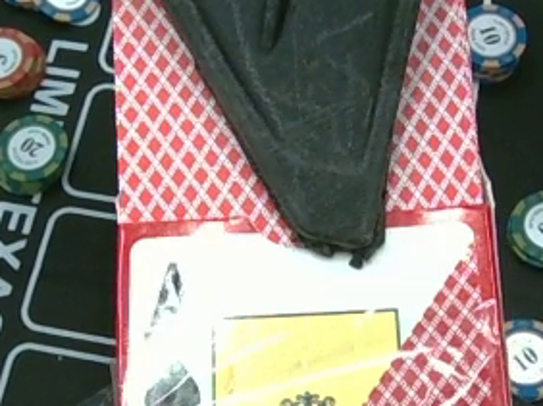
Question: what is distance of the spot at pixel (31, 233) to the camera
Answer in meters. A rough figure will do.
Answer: 0.43 m

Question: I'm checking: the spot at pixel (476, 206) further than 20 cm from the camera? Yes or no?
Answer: no

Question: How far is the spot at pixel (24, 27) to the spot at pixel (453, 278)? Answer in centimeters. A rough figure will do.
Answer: 42 cm

